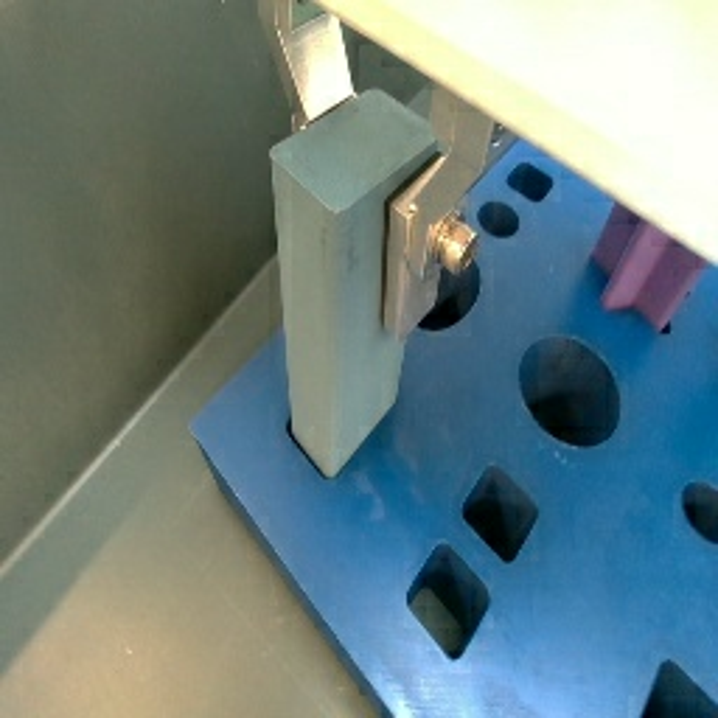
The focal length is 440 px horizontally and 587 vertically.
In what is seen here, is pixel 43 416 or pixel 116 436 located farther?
pixel 116 436

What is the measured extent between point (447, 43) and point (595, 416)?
0.179 m

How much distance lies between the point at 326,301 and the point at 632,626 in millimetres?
131

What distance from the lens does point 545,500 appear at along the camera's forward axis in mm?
166

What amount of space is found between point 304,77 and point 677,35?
8.7cm

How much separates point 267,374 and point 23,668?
0.462 feet

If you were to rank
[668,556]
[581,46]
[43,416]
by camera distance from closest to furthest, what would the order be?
[581,46]
[668,556]
[43,416]

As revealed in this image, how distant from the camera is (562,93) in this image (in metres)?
0.064

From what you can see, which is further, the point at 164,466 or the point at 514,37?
the point at 164,466

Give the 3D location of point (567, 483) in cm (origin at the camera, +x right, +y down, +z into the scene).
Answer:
(8.4, 3.6, 16.9)

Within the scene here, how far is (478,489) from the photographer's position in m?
0.175

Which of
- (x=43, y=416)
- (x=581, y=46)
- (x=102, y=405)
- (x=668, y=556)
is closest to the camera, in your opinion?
(x=581, y=46)

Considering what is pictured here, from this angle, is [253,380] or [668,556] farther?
[253,380]

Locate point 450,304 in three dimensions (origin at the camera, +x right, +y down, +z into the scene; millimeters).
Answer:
(56, -23, 247)

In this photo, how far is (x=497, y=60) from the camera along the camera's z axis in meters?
0.068

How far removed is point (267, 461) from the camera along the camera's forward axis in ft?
0.591

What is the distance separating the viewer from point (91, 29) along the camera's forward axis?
186 millimetres

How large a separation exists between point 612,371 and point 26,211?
0.258 m

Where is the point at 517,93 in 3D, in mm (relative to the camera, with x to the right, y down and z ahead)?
(26, -31, 67)

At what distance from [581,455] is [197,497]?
0.177m

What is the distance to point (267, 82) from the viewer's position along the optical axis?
0.848 feet

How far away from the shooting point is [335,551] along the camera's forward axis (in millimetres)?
163

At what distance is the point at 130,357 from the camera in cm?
23.2
